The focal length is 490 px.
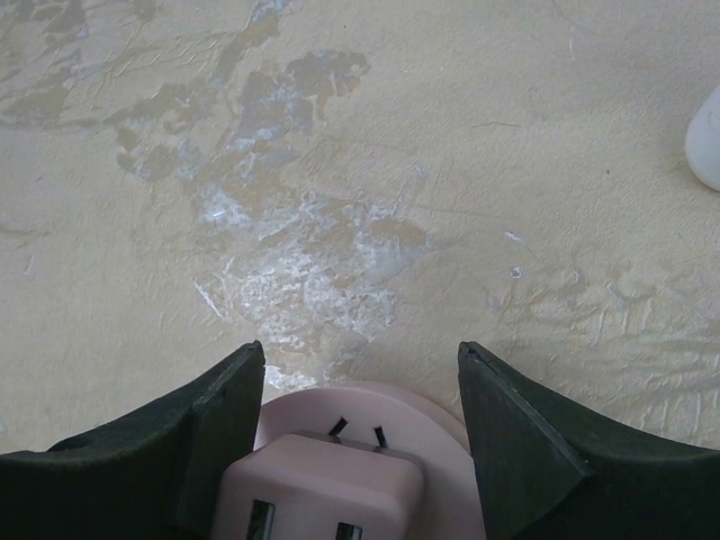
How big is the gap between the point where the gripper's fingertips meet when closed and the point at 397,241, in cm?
5.6

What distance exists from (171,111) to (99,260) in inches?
3.02

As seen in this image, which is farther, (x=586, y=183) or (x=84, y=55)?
(x=84, y=55)

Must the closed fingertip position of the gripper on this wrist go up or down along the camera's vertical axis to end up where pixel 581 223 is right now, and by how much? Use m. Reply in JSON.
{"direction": "up", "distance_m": 0.044}

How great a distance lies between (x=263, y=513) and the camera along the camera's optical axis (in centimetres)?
10.1

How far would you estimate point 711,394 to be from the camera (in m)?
0.145

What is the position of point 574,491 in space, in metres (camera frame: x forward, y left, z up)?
(0.065, -0.029, -0.030)

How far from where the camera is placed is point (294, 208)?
20.1 cm

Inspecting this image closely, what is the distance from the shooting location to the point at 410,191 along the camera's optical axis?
189 mm

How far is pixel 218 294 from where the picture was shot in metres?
0.202

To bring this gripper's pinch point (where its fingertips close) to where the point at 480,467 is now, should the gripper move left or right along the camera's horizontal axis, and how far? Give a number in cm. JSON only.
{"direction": "right", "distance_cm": 2.9}

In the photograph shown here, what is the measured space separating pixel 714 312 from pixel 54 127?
0.983ft

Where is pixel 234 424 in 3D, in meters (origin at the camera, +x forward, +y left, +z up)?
(0.110, 0.028, -0.035)

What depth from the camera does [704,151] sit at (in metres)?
0.142

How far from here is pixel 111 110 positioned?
244 millimetres

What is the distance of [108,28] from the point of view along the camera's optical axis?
10.18 inches

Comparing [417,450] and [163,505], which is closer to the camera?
[163,505]

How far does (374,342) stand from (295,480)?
80 millimetres

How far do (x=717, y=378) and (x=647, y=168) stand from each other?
7.2 cm

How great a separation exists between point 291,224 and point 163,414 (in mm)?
118

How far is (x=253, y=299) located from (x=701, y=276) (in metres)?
0.158

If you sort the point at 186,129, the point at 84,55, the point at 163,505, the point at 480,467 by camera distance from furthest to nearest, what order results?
the point at 84,55 > the point at 186,129 > the point at 480,467 > the point at 163,505

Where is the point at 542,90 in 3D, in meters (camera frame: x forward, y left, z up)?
(0.184, -0.069, 0.068)

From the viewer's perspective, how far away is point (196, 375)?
0.642 feet

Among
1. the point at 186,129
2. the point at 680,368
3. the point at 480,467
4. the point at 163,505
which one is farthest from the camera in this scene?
the point at 186,129

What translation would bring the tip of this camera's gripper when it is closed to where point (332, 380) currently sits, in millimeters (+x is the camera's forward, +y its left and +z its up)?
(31, 11, -12)

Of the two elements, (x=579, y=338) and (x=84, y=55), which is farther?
(x=84, y=55)
